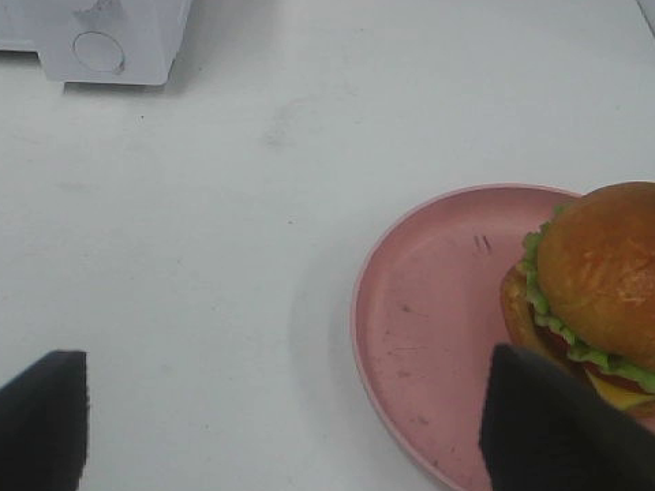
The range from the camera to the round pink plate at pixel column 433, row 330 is 402 mm.
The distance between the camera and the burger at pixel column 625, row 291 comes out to 311 mm.
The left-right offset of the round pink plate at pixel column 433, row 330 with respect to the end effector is 91 mm right.
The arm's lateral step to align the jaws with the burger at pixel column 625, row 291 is 157 mm right.
